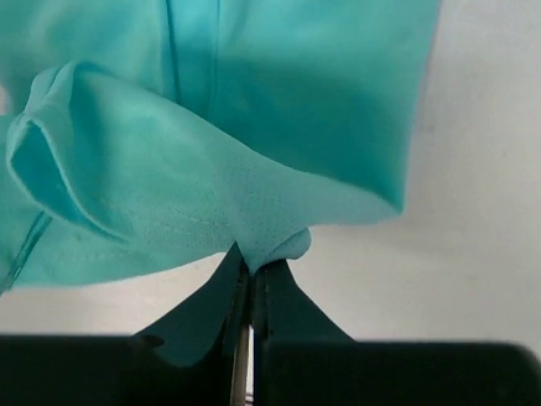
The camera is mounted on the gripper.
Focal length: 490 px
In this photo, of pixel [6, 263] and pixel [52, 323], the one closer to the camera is pixel [6, 263].
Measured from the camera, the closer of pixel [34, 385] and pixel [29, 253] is pixel [34, 385].
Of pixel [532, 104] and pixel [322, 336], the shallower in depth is pixel [322, 336].
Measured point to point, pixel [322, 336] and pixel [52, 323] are 0.386 m apart.
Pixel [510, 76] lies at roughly 0.207 m from the camera.
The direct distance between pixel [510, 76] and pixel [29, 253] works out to 0.202 m.
